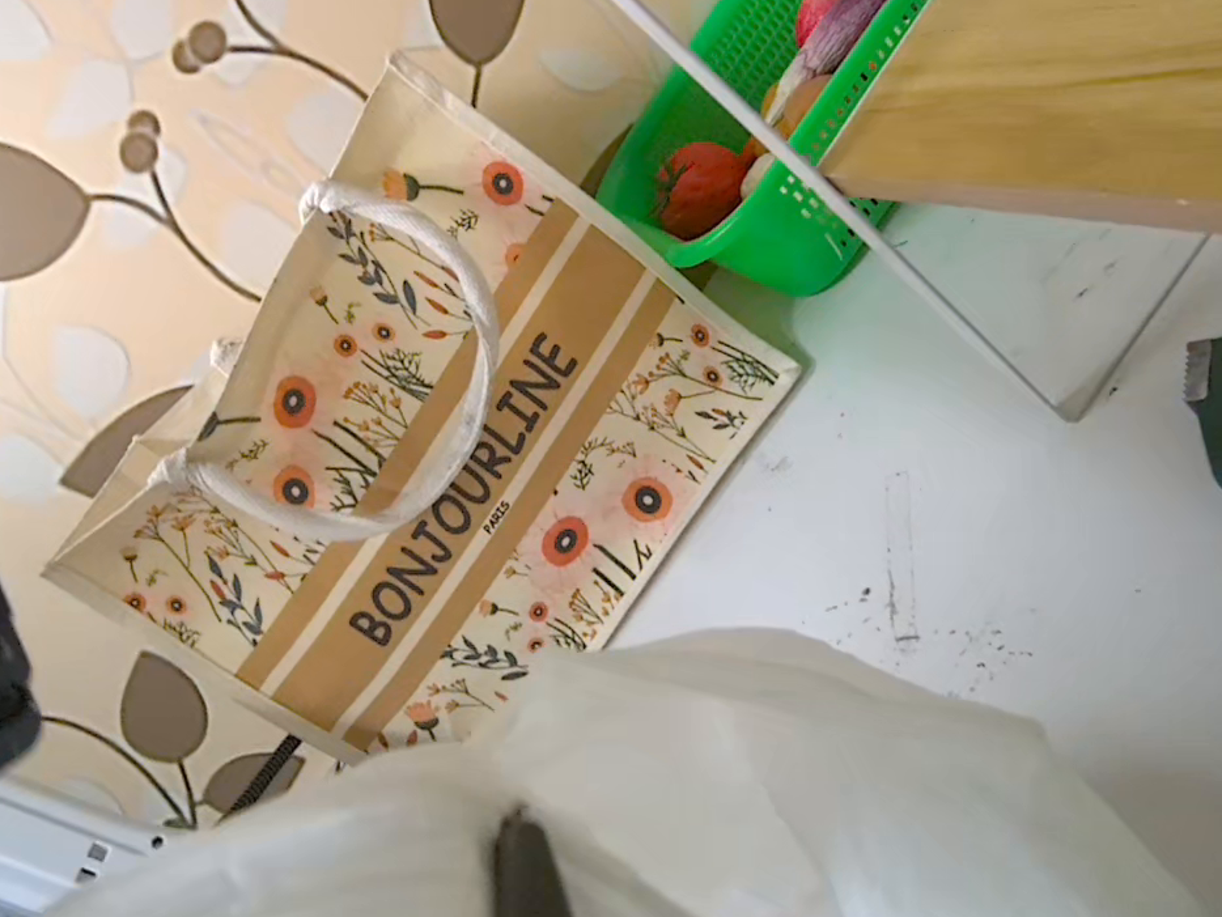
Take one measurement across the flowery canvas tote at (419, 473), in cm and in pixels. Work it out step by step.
Real size ≈ 35.9 cm
Endpoints: (257, 710), (601, 210)
Size in pixels = sqrt((601 - 257)^2 + (710 - 210)^2) = 607 px
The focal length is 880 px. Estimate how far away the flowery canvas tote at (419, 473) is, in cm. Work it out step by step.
Distance = focal length * real size / size in pixels = 880 * 35.9 / 607 = 52.0 cm
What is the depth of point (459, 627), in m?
0.55
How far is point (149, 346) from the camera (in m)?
0.68
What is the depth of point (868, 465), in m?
0.46
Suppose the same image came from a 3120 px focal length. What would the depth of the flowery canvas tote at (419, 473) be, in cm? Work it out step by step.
Distance = focal length * real size / size in pixels = 3120 * 35.9 / 607 = 184.5 cm
